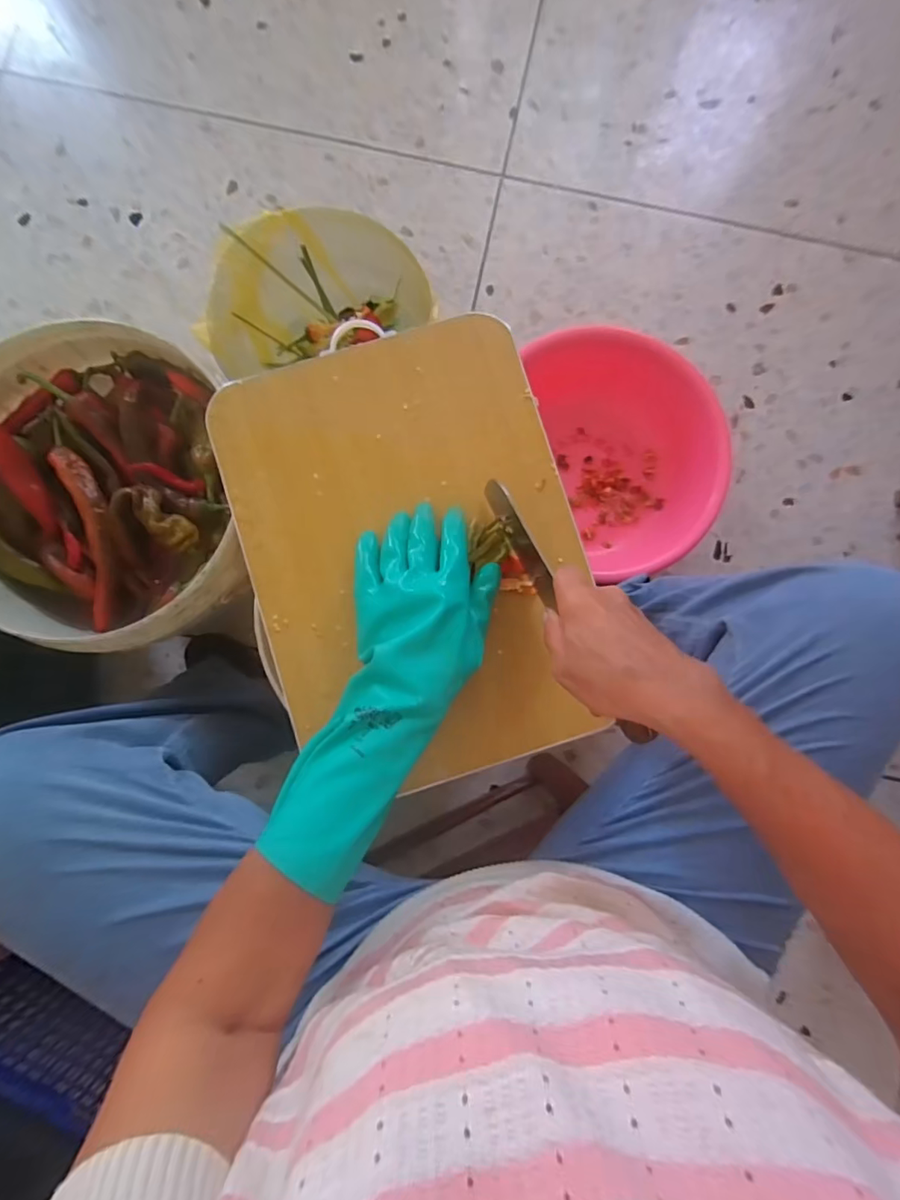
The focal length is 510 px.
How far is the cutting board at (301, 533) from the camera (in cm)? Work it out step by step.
Endpoints: (349, 347), (472, 774)
Real size ~ 40.0 cm
Size in pixels = sqrt((472 - 349)**2 + (774 - 347)**2) = 444 px
Distance = focal length * real size / size in pixels = 510 * 40.0 / 444 = 45.9 cm
